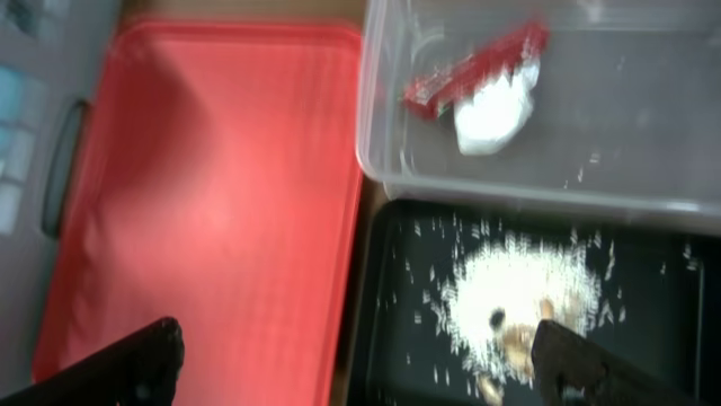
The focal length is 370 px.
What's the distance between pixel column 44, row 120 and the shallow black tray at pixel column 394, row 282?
approx 0.373 metres

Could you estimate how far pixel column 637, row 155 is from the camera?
Somewhere near 0.298 metres.

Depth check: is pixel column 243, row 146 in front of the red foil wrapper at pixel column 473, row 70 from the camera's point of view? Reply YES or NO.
NO.

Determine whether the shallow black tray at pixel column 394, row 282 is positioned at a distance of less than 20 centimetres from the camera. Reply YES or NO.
NO.

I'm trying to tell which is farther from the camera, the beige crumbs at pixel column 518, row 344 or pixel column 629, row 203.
I think the beige crumbs at pixel column 518, row 344.

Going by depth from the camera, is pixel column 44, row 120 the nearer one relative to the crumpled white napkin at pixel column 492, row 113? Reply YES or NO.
NO.

